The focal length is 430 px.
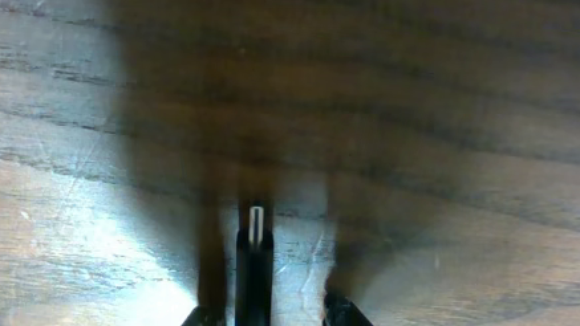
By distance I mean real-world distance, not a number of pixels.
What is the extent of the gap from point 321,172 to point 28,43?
0.052 metres

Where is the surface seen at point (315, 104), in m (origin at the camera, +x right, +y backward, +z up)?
(0.004, -0.071, 0.010)

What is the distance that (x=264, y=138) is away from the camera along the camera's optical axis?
7.4 cm

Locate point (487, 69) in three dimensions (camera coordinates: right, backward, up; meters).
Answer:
(0.031, -0.070, 0.015)

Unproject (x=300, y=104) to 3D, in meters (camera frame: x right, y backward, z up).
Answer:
(0.002, -0.071, 0.010)

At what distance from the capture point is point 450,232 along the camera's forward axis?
0.280ft

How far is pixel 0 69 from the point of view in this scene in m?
0.066

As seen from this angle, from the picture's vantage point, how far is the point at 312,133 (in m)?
0.074

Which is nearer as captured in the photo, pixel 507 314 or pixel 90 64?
pixel 90 64

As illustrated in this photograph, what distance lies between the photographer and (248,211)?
8.1cm

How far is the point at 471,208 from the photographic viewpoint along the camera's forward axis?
8.3 cm

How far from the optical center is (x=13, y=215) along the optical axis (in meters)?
0.079

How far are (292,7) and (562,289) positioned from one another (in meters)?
0.082

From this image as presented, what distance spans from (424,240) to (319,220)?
0.021 m

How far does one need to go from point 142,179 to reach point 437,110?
0.052 metres

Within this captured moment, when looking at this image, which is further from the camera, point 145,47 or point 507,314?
point 507,314

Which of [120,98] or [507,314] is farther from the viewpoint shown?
[507,314]

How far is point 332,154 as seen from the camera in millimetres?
76

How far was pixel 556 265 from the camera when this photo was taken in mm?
91

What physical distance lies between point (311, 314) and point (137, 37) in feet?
0.220

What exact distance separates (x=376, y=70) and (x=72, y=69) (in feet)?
0.157
